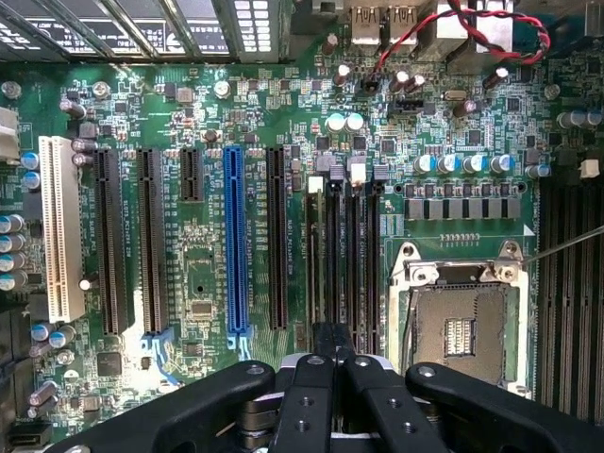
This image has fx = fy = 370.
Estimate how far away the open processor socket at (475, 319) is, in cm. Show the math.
Physical span ≈ 7.8 cm
Edge pixels: (388, 321), (528, 318)
Apparent span = √((528 - 388)² + (321 - 318)²) = 140 px
Distance from the camera = focal length · physical span / apparent span = 370 · 7.8 / 140 = 20.6 cm
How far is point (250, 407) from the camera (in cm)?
9.7
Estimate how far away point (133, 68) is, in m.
0.18
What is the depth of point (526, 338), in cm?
20.1
